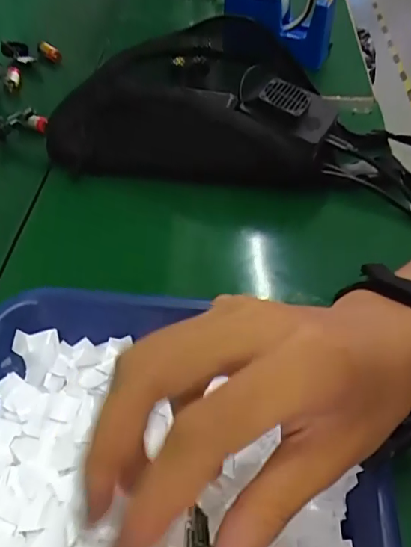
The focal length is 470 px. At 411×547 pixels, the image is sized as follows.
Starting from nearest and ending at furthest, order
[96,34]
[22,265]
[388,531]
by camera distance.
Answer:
[388,531]
[22,265]
[96,34]

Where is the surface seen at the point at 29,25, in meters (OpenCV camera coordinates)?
(-0.399, -0.563, 1.093)

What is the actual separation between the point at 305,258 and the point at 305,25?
0.314m

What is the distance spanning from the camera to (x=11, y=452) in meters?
0.276

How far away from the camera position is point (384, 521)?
22.9cm

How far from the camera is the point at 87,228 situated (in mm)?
546

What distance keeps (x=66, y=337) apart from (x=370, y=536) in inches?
8.78

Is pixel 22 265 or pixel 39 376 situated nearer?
pixel 39 376

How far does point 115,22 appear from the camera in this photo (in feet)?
2.710

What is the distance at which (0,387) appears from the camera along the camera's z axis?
0.976ft

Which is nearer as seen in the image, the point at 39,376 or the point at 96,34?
the point at 39,376

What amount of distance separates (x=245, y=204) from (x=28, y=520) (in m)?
0.328

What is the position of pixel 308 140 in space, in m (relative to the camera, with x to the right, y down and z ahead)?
(0.089, -0.115, 0.408)

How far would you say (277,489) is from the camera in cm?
15.5

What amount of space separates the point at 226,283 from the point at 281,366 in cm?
44.2

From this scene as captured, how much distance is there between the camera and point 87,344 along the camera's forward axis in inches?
12.95

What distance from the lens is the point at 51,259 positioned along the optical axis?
593 millimetres

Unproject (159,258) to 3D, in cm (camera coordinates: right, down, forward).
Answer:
(-5.4, -1.8, 56.3)

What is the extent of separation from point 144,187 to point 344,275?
0.239 metres

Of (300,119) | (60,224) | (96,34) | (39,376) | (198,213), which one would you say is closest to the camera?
(39,376)

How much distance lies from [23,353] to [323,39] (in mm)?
571

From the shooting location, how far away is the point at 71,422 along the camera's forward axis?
0.283 metres

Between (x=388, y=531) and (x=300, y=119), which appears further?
(x=300, y=119)
